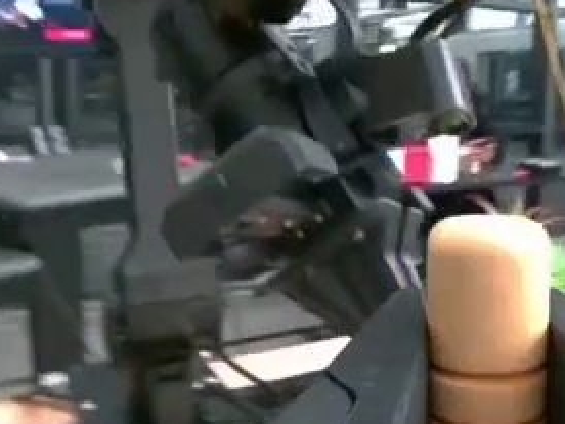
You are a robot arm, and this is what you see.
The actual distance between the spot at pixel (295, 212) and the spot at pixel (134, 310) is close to 31.1 cm.
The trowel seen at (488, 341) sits 8.2 cm from the camera.
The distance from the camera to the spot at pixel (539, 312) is 8.3 cm.
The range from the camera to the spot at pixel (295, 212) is 25.6 cm.
